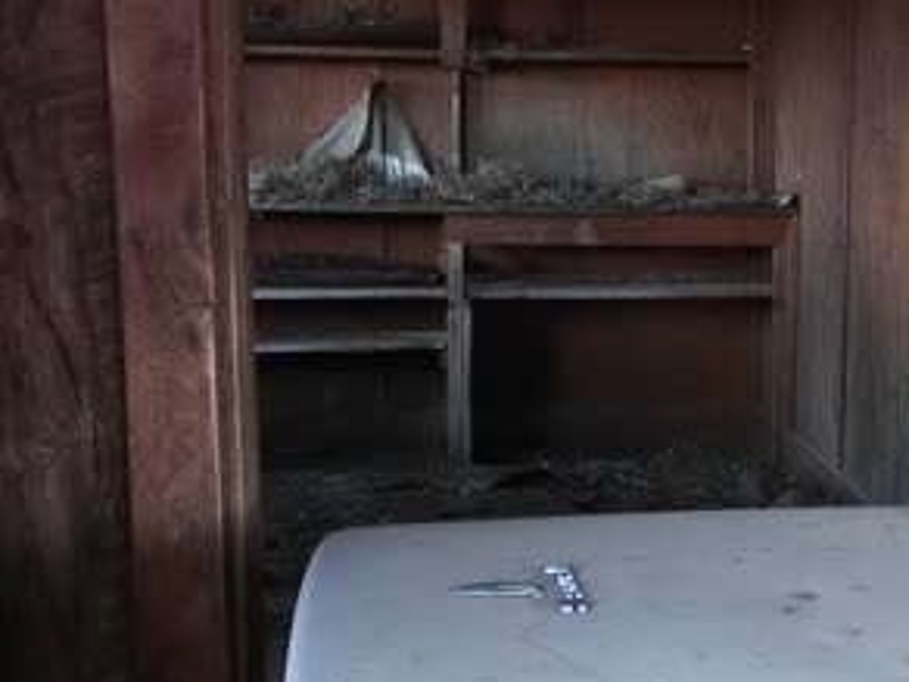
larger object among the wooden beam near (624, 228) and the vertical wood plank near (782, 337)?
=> The wooden beam
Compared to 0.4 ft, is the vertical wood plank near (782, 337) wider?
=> No
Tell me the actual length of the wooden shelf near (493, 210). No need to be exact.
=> 3 ft
